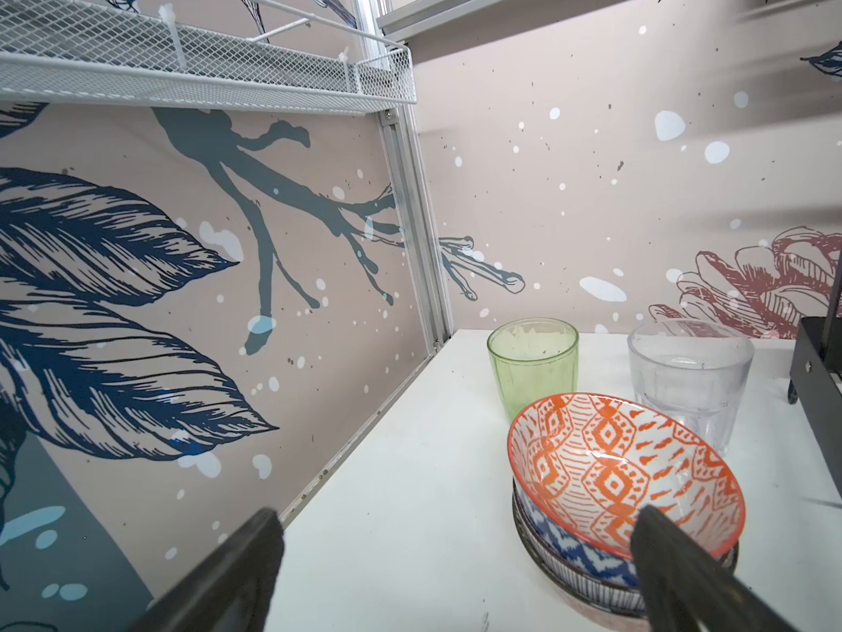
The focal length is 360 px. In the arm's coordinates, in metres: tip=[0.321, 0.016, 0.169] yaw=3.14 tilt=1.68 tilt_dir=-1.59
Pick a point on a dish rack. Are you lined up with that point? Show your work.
Dish rack: pixel (73, 50)
Spot straight below the gripper: below the image
Error right in the image ≈ -0.186 m
Error up in the image ≈ 0.174 m
Image right, in the arm's axes = (cos(yaw), sin(yaw)) = (cos(3.14), sin(3.14)) = (-1.000, 0.002)
Image up, in the arm's axes = (-sin(yaw), cos(yaw)) = (-0.002, -1.000)
Move = error right · image right + error up · image up = -0.186 · (-1.000, 0.002) + 0.174 · (-0.002, -1.000) = (0.186, -0.174) m
New position = tip + move = (0.321, 0.016) + (0.186, -0.174) = (0.507, -0.158) m
Distance to move = √(0.186² + (-0.174)²) = 0.255 m
Lined up (within 0.02 m)? 0.255 ≥ 0.02, so no
